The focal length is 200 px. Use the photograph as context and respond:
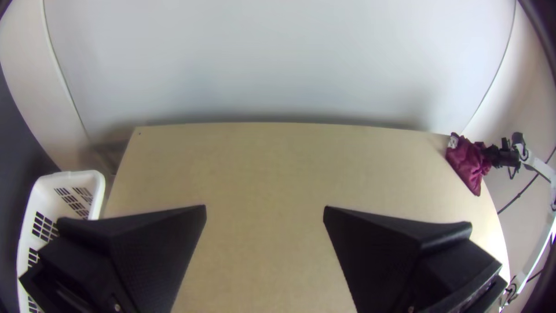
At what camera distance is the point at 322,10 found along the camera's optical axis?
35.1 centimetres

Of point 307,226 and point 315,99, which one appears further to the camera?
point 315,99

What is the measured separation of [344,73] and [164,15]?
0.493m

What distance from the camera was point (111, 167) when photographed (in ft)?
2.415

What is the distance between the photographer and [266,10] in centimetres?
35.1

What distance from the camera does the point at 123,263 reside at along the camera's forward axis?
4.3 centimetres

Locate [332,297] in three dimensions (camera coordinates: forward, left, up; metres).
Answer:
(0.247, -0.107, -0.216)

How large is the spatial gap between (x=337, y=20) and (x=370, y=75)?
206 millimetres

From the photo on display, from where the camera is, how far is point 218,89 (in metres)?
0.511

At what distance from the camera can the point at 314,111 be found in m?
0.599

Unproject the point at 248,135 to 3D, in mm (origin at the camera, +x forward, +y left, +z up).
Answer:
(451, 36, 57)

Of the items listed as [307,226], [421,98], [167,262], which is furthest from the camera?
[421,98]

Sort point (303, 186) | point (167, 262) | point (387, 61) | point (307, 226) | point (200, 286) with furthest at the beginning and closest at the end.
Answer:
1. point (387, 61)
2. point (303, 186)
3. point (307, 226)
4. point (200, 286)
5. point (167, 262)

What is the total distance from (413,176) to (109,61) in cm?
87.1

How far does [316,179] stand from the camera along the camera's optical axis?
1.270 ft

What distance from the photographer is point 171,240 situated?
7.2cm

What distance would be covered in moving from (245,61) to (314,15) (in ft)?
0.672

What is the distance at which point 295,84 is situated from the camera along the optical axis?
20.47 inches

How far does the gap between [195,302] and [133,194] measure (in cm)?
23.8

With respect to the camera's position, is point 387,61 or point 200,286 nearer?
point 200,286

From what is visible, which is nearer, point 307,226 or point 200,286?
point 200,286

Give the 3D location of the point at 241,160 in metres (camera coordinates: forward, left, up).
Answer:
(0.405, 0.046, -0.001)

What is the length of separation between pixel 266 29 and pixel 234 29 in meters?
0.073
